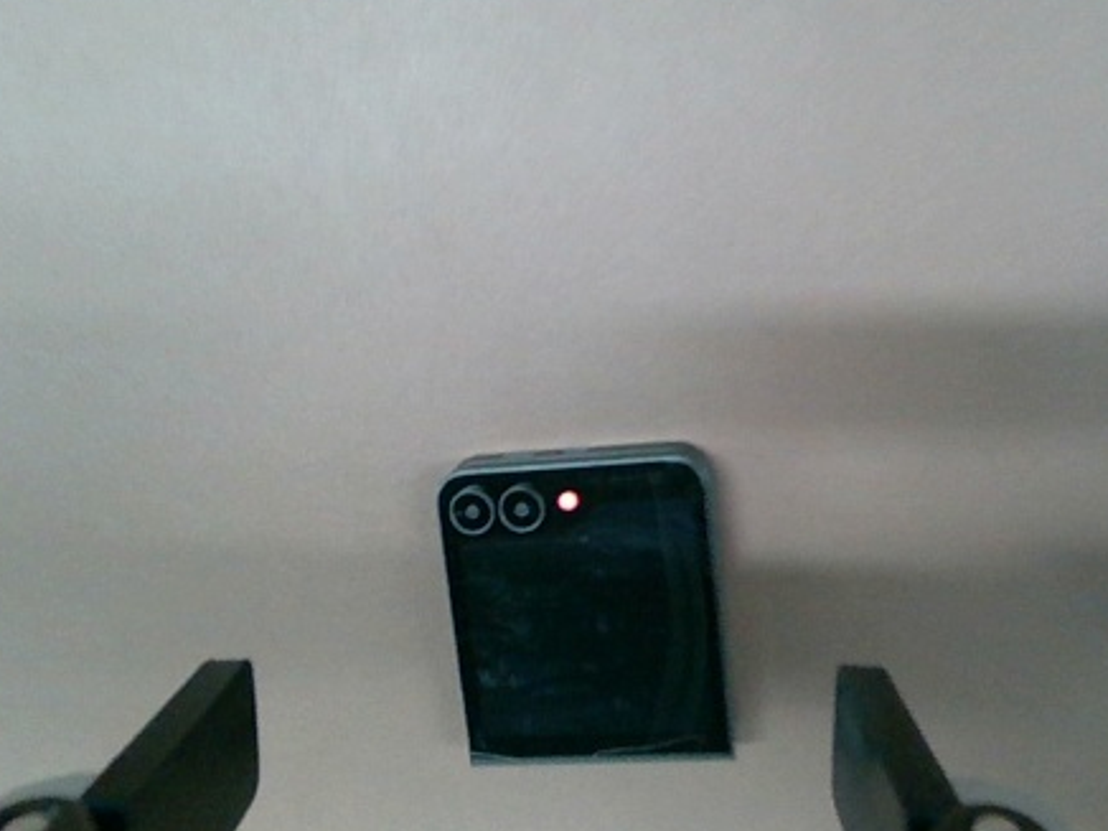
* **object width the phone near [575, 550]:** 6.9 centimetres
